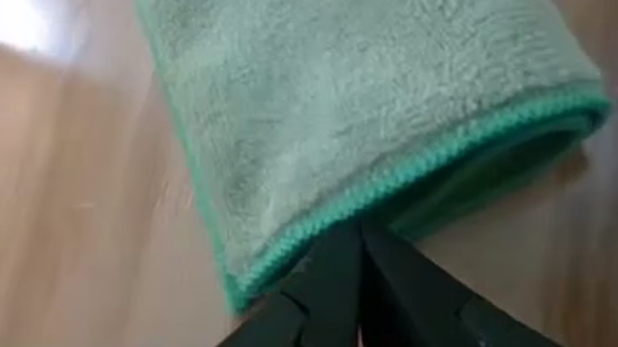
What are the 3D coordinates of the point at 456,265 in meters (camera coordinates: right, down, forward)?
(0.033, 0.021, 0.128)

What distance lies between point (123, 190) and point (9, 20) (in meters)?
0.086

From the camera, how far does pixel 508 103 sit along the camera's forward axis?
106 millimetres

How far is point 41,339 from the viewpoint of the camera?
0.157 meters

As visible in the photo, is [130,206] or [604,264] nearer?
[604,264]

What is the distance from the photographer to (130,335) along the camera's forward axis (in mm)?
149

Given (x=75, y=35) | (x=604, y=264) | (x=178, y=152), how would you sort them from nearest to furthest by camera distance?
(x=604, y=264) → (x=178, y=152) → (x=75, y=35)

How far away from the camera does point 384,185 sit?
0.355 ft

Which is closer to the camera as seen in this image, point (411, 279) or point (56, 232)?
point (411, 279)

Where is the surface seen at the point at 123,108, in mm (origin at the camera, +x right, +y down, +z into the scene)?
(-56, -19, 169)

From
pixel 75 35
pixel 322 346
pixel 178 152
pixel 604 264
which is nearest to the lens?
pixel 322 346

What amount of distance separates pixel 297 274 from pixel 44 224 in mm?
116

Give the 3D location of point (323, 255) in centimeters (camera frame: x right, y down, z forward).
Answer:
(0.2, 1.2, 8.7)

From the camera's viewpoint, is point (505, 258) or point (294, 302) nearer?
point (294, 302)

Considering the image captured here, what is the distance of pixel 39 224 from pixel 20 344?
0.111 ft

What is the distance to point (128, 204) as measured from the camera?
16.0cm

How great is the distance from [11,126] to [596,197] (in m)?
0.171

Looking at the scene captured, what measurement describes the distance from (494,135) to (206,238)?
79 millimetres

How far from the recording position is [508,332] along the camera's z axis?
65mm

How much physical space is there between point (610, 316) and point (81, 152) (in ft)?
0.477

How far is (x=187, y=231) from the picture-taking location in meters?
0.152

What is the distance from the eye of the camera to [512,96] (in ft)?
0.347

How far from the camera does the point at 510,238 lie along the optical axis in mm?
126
